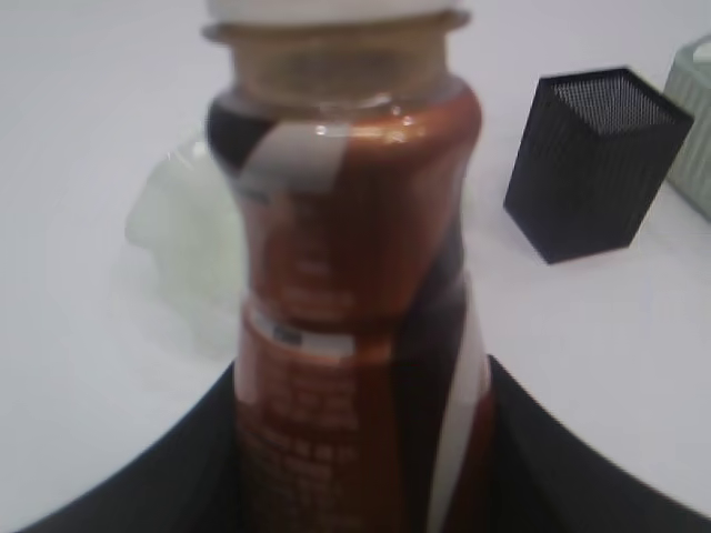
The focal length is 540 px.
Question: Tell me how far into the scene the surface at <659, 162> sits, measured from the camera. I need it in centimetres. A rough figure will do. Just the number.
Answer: 36

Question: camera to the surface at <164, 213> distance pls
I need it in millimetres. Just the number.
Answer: 365

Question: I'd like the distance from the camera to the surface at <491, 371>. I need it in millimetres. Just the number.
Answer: 106

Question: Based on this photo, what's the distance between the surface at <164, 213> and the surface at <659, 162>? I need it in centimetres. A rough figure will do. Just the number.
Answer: 33

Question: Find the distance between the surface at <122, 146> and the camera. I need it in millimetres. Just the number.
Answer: 491

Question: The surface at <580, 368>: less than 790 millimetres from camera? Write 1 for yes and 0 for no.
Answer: 1

